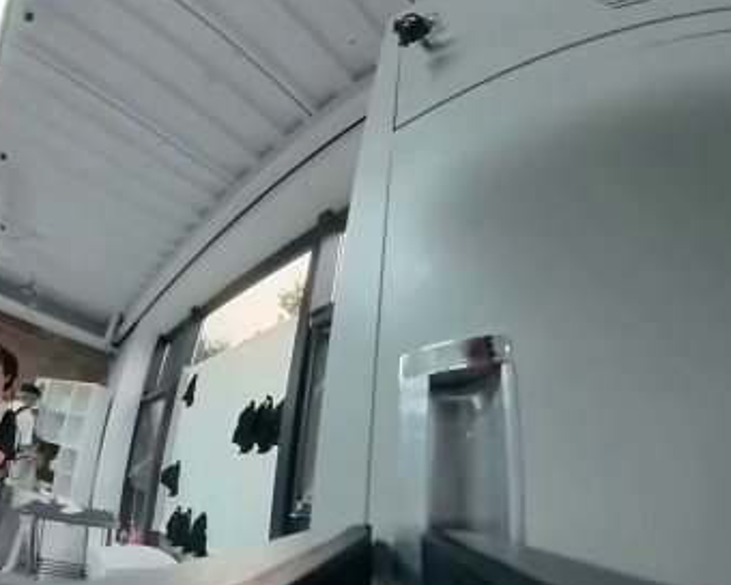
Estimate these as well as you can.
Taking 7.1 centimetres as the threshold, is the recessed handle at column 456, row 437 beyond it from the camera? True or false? True.
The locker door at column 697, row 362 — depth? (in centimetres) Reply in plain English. Measured from the camera, the locker door at column 697, row 362 is 5.7 centimetres away.
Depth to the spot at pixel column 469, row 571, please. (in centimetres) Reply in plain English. The spot at pixel column 469, row 571 has a depth from the camera of 5.9 centimetres.
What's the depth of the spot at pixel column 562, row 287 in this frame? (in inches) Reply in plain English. From where the picture was taken, the spot at pixel column 562, row 287 is about 4.1 inches away.
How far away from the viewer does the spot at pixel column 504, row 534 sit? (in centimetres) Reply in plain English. The spot at pixel column 504, row 534 is at a depth of 7.7 centimetres.
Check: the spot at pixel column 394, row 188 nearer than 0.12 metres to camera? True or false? False.
